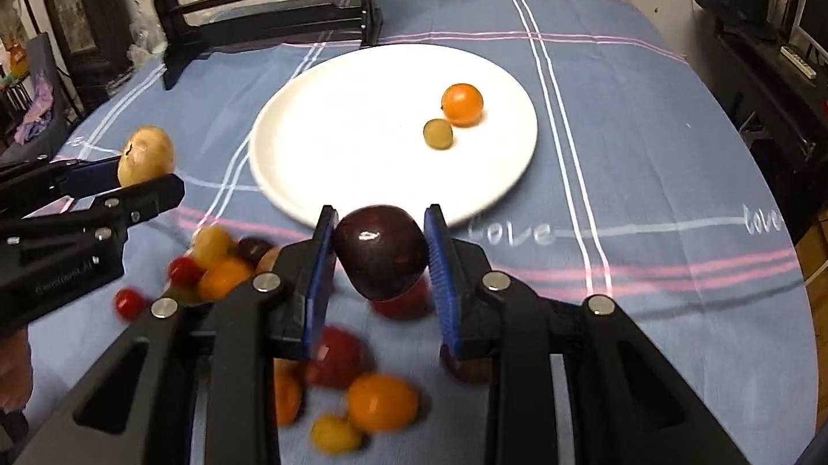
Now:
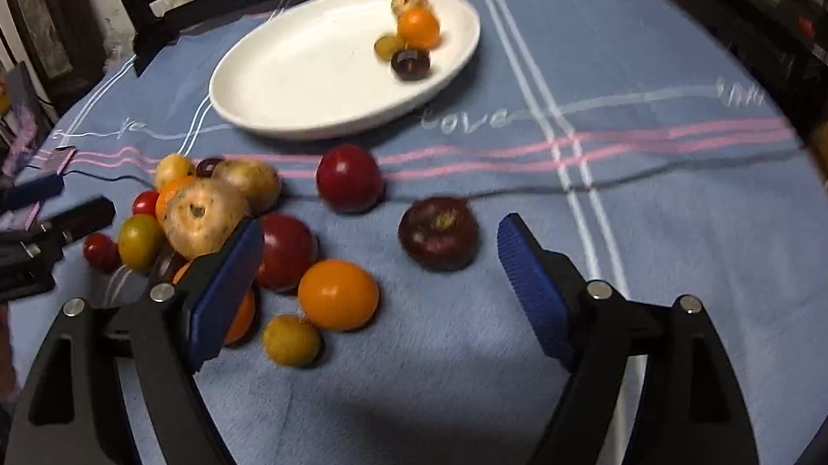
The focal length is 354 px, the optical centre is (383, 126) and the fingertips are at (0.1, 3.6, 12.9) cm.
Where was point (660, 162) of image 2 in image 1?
[678, 302]
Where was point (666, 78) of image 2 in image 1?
[699, 204]
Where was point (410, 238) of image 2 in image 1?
[451, 365]
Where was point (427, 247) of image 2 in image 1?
[466, 373]
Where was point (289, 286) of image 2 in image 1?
[335, 389]
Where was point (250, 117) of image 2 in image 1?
[292, 190]
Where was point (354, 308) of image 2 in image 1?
[398, 421]
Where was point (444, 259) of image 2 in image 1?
[479, 382]
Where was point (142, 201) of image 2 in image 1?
[178, 267]
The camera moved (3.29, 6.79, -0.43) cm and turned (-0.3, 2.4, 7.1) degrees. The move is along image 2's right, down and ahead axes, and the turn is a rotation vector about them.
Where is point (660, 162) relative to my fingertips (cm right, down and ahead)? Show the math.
Same point in image 1: (678, 302)
Lens distortion: too large to triangulate
Depth ≈ 16.1 cm
Right of the camera ≈ 16.4 cm
Down from the camera ≈ 2.2 cm
Offset = (right, down, depth) - fingertips = (16.4, 2.2, 16.1) - (0.1, 3.6, 12.9) = (16.3, -1.4, 3.2) cm
Between the fingers? no
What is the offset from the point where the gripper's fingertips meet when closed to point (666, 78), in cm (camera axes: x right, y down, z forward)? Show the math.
Same point in image 1: (699, 204)
Lens distortion: too large to triangulate
Depth ≈ 21.2 cm
Right of the camera ≈ 22.5 cm
Down from the camera ≈ -3.8 cm
Offset = (right, down, depth) - fingertips = (22.5, -3.8, 21.2) - (0.1, 3.6, 12.9) = (22.4, -7.4, 8.3) cm
Between the fingers? no
